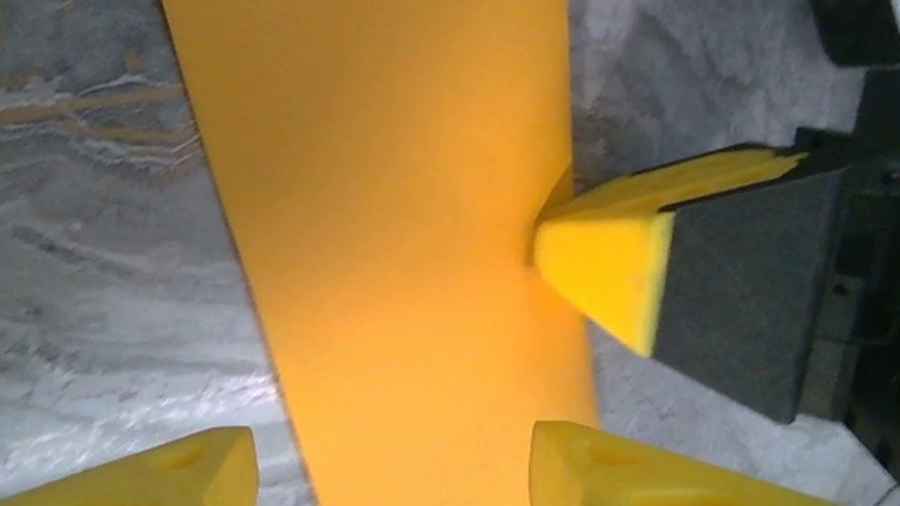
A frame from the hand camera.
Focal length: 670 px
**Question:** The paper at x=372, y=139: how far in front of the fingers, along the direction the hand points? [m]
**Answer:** 0.067 metres ahead.

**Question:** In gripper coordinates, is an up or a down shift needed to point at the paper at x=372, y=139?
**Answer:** Shift up.

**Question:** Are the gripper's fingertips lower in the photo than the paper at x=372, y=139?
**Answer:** Yes.

